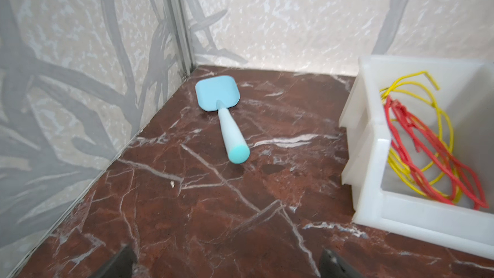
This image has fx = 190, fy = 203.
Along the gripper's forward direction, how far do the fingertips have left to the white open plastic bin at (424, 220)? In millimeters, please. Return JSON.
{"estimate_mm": 41}

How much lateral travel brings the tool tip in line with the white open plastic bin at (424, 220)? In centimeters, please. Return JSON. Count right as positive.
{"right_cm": 15.0}

